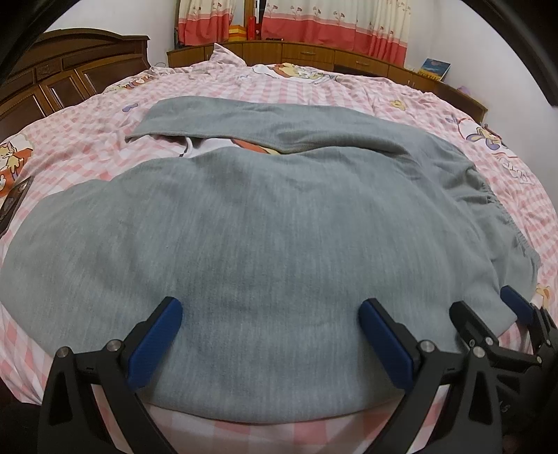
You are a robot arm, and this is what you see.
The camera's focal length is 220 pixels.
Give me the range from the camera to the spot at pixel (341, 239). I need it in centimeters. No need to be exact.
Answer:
Roughly 12 cm.
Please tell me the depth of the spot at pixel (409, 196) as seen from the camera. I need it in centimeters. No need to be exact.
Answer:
Roughly 15 cm.
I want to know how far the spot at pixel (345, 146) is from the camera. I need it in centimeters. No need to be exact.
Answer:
Roughly 19 cm.
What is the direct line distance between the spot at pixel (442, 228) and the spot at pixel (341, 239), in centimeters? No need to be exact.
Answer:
Roughly 10 cm.
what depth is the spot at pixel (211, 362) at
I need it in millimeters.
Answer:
Roughly 80 mm.
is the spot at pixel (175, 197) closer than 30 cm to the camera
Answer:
Yes.
